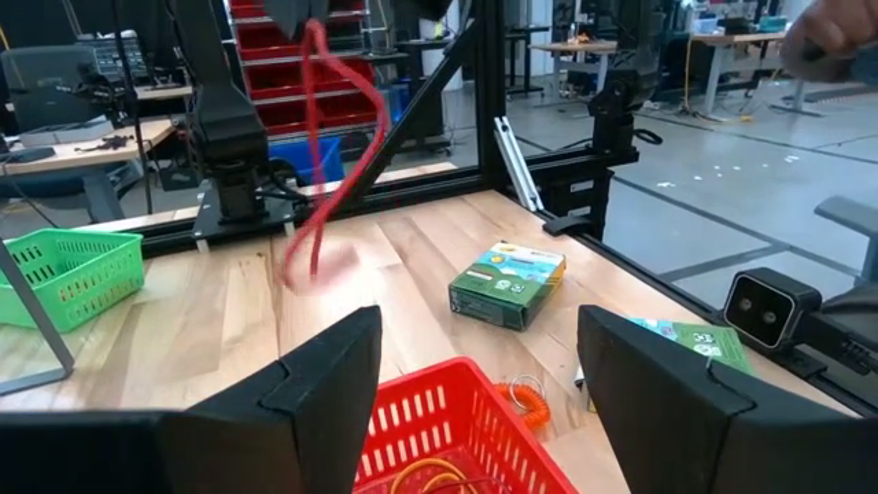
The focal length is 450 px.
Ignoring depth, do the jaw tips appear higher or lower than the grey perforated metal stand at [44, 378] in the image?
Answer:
Higher
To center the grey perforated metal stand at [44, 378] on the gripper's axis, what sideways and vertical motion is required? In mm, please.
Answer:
332 mm left, then 162 mm down
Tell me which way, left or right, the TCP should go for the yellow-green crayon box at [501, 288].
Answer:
Right
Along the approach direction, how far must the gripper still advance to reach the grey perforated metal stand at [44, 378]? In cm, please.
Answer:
About 20.1 cm
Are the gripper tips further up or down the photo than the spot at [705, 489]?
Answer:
Up
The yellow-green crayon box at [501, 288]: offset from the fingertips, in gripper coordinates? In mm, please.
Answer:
39 mm right, then 105 mm down, then 250 mm forward
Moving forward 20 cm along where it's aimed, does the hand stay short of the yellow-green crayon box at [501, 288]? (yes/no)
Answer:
Yes
